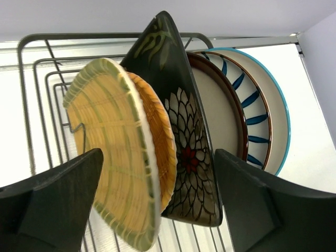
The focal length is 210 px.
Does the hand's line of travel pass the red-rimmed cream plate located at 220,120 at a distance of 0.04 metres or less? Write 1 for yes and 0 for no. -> 0
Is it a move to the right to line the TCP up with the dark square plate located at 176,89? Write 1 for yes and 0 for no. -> 1
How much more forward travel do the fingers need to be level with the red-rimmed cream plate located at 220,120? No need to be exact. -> roughly 0.06 metres
